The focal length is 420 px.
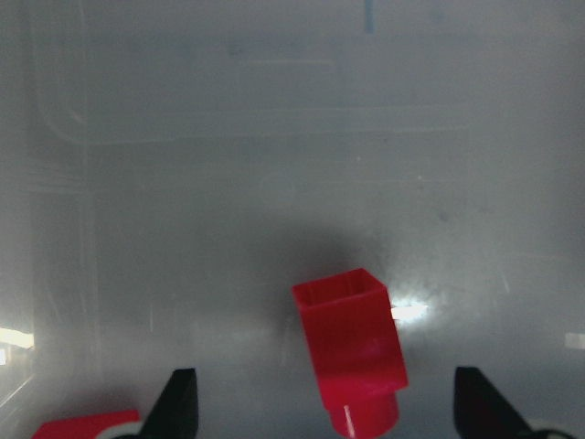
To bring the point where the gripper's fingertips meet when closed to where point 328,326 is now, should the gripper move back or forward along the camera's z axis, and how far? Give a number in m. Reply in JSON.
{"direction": "back", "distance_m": 0.019}

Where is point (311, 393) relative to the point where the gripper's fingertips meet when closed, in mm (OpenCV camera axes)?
(-5, 16, 21)

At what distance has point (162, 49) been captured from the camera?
0.534 feet

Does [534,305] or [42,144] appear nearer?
[42,144]

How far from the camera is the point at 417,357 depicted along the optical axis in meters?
0.19

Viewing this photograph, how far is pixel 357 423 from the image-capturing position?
0.15 metres

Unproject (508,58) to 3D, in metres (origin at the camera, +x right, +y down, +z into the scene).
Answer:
(0.091, -0.069, 0.181)

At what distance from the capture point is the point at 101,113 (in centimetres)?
16.2

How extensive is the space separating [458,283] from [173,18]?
161 mm

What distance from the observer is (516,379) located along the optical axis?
0.633ft

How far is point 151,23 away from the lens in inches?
6.37

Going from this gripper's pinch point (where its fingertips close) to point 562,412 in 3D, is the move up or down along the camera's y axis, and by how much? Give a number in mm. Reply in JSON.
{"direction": "down", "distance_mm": 33}

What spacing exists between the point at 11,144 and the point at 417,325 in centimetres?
17.9

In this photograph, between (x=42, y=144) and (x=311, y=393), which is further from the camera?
(x=311, y=393)

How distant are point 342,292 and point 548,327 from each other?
10.5 cm

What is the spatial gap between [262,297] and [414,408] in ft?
0.28

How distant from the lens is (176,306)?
171 millimetres

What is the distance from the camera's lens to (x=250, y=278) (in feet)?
0.57

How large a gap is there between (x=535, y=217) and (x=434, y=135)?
0.195 ft

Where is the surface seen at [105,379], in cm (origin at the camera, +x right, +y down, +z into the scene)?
(-7.6, 6.4, 16.9)

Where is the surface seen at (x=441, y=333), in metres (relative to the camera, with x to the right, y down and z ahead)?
(0.064, 0.050, 0.187)

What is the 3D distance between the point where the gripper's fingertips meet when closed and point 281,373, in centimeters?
2.7

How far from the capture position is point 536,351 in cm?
19.3

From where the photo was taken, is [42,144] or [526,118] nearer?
[42,144]

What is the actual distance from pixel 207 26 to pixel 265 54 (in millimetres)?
25
